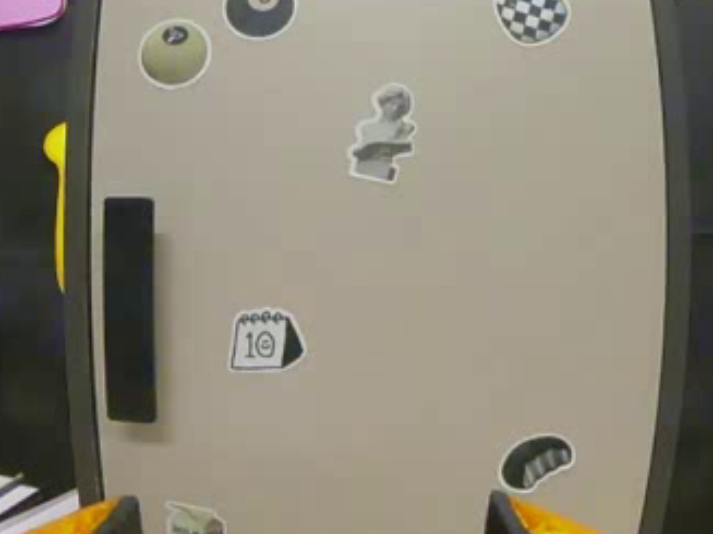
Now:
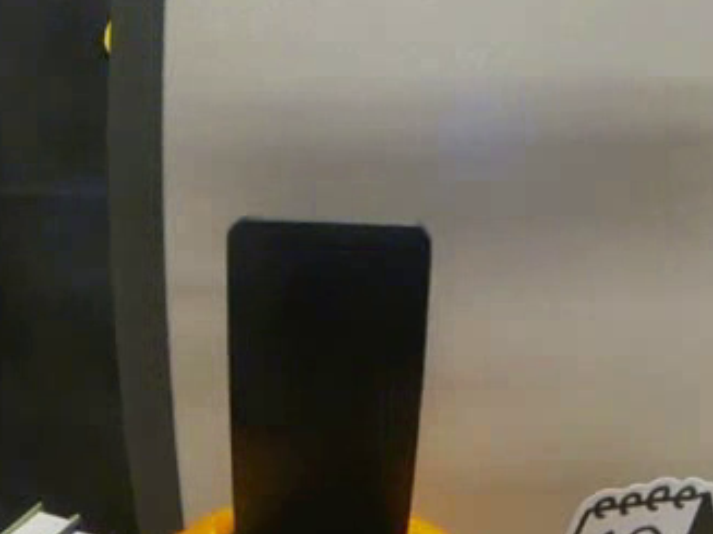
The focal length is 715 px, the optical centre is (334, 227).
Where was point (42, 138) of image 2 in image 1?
out of view
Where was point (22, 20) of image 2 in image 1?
out of view
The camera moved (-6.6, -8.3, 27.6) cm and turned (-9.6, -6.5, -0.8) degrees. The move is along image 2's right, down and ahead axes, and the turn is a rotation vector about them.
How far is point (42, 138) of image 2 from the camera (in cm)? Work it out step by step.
In image 1: out of view, so can't triangulate
Estimated depth ~ 68.4 cm
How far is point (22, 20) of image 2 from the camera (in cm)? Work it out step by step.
In image 1: out of view, so can't triangulate
Estimated depth ~ 67.6 cm
